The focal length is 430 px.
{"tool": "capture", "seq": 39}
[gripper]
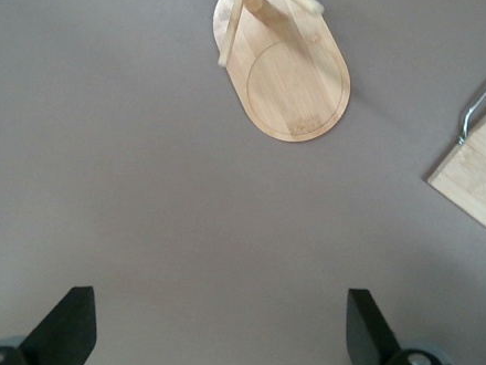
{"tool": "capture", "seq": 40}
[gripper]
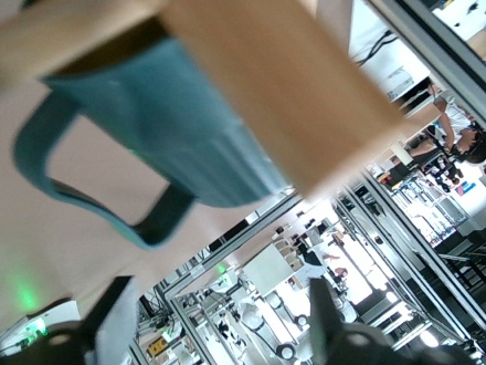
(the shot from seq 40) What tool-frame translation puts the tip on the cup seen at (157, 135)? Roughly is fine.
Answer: 1 cm to the left, then 7 cm up, then 4 cm back
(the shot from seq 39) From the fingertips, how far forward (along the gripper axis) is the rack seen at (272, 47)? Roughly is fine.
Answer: about 39 cm
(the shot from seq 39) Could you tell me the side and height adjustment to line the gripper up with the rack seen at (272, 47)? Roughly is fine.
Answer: 4 cm to the right, then 16 cm up
